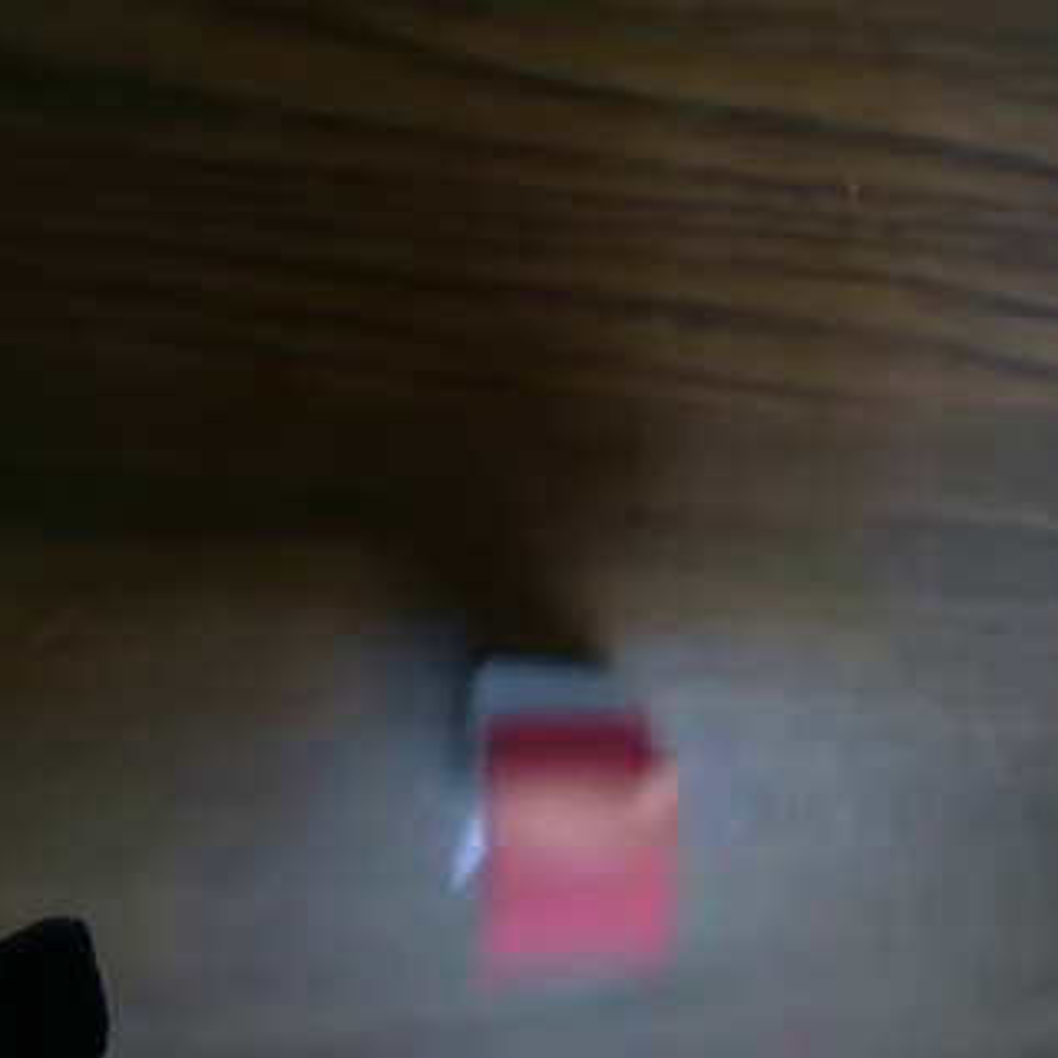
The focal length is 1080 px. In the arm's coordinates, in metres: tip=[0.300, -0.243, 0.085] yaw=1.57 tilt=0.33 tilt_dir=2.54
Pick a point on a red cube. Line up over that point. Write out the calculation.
Red cube: pixel (570, 851)
Going straight down, the gripper lands at: (558, 797)
Gap right in the image ≈ 0.002 m
Gap up in the image ≈ -0.008 m
Image right, in the arm's axes = (cos(yaw), sin(yaw)) = (cos(1.57), sin(1.57)) = (0.001, 1.000)
Image up, in the arm's axes = (-sin(yaw), cos(yaw)) = (-1.000, 0.001)
Move = gap right × image right + gap up × image up = 0.002 × (0.001, 1.000) + (-0.008) × (-1.000, 0.001) = (0.008, 0.002) m
Goal = tip + move = (0.300, -0.243) + (0.008, 0.002) = (0.308, -0.241) m
Length of the move = √(0.008² + 0.002²) = 0.008 m
Lined up to begin with (within 0.02 m)? 0.008 < 0.02, so yes
